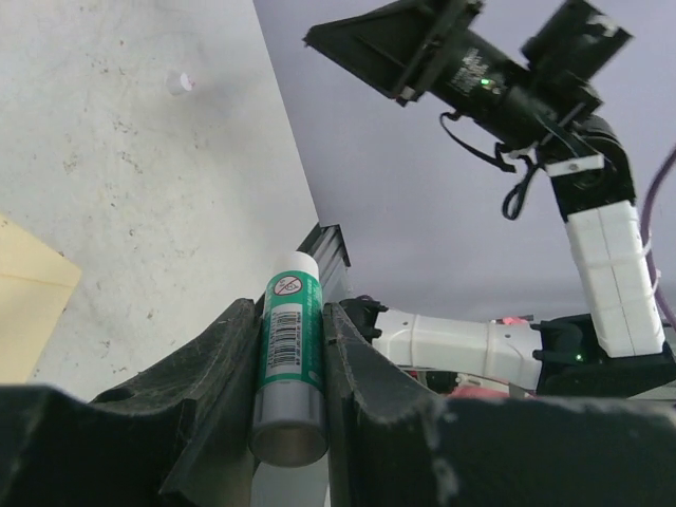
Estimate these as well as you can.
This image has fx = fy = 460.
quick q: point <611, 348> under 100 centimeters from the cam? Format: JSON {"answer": true}
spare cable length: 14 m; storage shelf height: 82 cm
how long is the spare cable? the spare cable is 14 m long.
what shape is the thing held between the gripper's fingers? it's a cylinder, like a short tube.
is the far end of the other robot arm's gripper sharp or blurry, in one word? blurry
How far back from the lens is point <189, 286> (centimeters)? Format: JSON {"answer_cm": 49.1}
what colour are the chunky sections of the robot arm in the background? they're white with black joints.
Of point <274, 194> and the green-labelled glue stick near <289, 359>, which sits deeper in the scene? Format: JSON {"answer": "point <274, 194>"}
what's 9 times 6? it's 54
